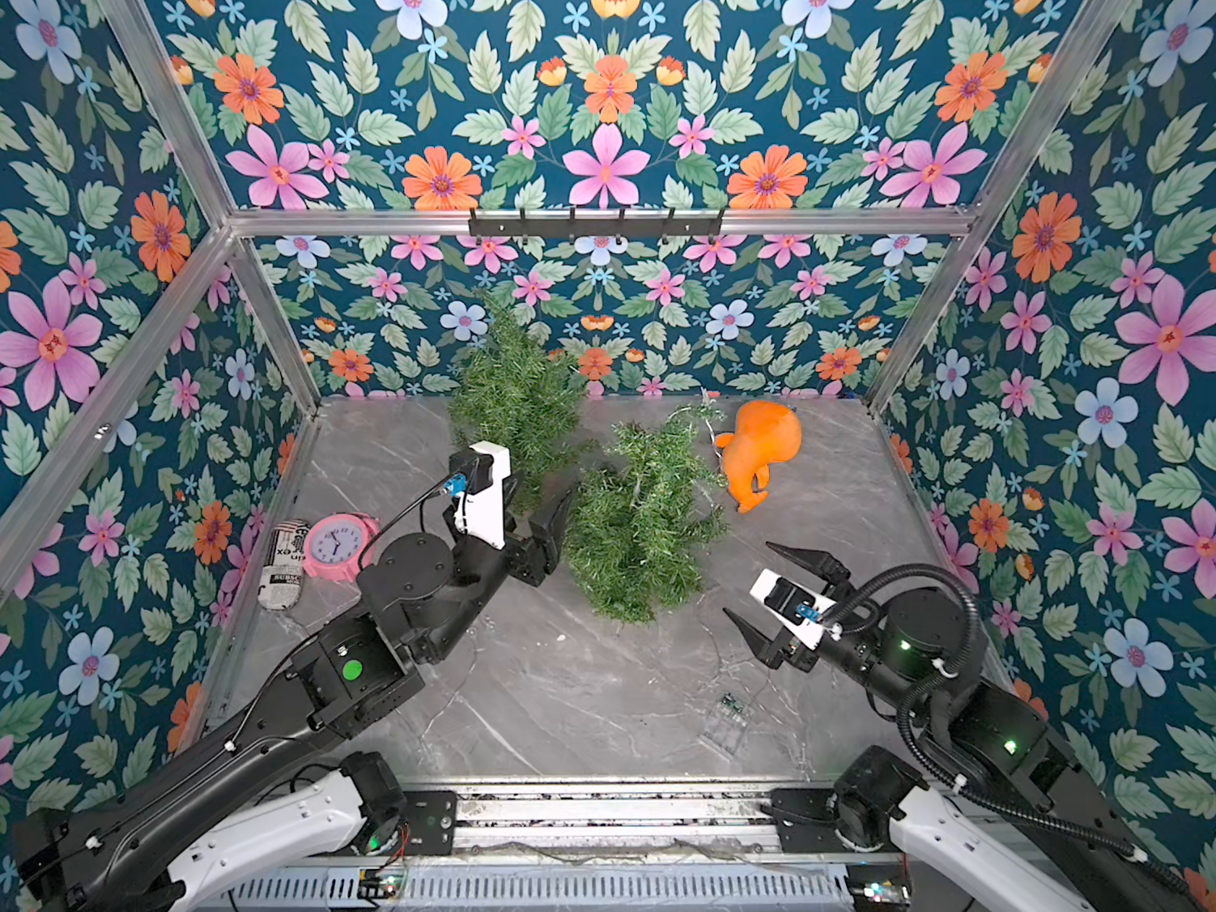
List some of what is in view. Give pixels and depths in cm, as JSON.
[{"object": "clear battery box", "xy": [284, 560], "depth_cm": 96.2}, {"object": "aluminium frame struts", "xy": [8, 547], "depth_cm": 56.6}, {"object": "black coat hook rail", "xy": [524, 228], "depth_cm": 93.7}]
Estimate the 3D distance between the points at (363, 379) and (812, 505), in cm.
91.9
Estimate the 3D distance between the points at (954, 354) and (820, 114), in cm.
48.2
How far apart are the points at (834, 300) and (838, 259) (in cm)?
9.0
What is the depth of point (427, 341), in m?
1.154
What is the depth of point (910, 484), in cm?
115.5
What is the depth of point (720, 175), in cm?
90.9
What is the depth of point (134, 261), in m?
0.780
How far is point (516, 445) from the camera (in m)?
0.831
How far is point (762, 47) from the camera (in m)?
0.771
